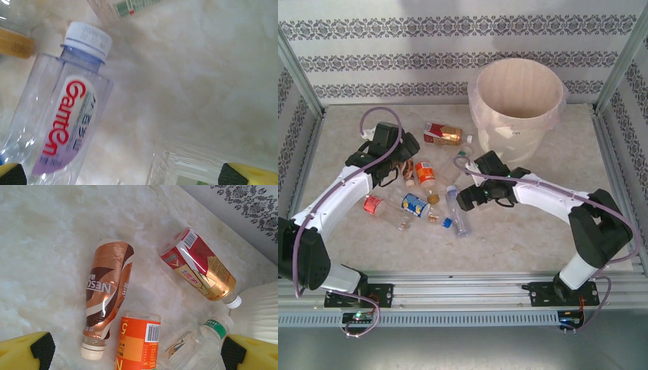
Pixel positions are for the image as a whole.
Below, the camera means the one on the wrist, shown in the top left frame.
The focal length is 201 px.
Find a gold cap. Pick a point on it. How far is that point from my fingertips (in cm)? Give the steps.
Where the fingertips would meet: pixel (123, 173), depth ~ 9.3 cm
Gold cap: pixel (4, 39), depth ~ 15.2 cm
Forward = object depth - fingertip depth = 15.2 - 9.3 = 5.9 cm
Right of the fingertips ~ -9.0 cm
Down from the fingertips ~ -8.0 cm
Distance = sqrt(forward**2 + right**2 + down**2) = sqrt(5.9**2 + (-9.0)**2 + (-8.0)**2) = 13.4 cm
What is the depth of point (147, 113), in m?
0.159
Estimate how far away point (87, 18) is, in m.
0.173
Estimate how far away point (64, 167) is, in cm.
12.4
